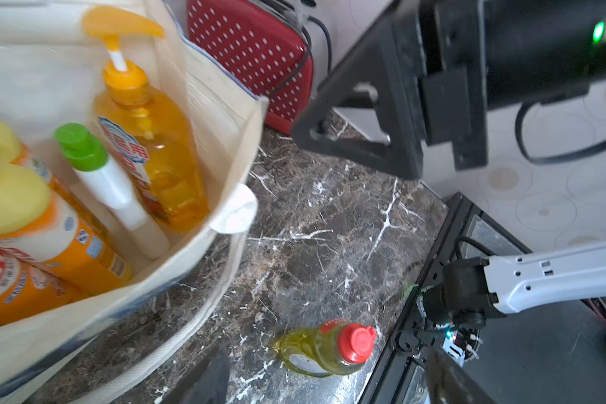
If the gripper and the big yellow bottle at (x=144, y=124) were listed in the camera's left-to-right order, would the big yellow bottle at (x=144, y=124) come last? No.
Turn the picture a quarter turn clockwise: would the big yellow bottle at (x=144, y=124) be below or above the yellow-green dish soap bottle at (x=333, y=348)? Above.
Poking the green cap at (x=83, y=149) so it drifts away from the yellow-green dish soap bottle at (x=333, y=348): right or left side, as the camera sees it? Right.
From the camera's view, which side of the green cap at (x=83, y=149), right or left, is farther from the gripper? Left.
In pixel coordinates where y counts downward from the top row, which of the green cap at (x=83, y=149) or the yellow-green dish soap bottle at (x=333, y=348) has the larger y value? The yellow-green dish soap bottle.
